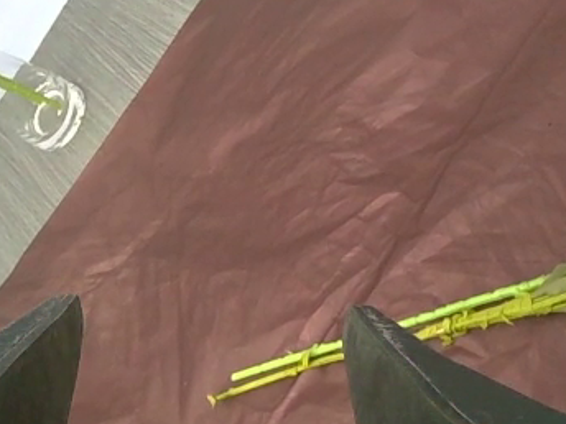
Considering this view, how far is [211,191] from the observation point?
17.77 inches

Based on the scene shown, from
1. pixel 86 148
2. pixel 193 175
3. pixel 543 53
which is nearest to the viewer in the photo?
pixel 543 53

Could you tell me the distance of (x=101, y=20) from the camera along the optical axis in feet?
1.955

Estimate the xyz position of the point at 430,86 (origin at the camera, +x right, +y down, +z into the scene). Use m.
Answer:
(0.084, -0.072, 0.383)

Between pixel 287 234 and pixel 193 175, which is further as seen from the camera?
pixel 193 175

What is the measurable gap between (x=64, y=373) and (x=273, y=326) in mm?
266

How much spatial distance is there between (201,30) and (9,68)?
168mm

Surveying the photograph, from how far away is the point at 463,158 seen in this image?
14.18 inches

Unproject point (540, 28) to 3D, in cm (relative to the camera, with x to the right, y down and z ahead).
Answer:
(13.6, -9.7, 36.0)

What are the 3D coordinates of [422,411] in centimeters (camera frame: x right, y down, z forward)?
(2.0, 2.9, 9.4)

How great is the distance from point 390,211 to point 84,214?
26.0 centimetres

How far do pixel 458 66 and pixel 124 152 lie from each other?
264mm

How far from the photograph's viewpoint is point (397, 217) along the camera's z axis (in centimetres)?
37.0

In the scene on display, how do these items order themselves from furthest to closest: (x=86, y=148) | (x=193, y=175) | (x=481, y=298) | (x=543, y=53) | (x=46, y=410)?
(x=86, y=148)
(x=193, y=175)
(x=543, y=53)
(x=481, y=298)
(x=46, y=410)

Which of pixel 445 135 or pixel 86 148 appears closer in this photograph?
pixel 445 135

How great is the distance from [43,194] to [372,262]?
33.2 centimetres

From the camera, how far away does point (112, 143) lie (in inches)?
20.50

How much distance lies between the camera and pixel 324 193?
0.400 meters

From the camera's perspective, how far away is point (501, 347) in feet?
1.048

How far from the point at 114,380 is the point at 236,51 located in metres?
0.254

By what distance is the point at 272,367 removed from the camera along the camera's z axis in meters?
0.380

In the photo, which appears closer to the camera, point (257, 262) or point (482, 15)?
point (482, 15)

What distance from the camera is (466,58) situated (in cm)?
37.7
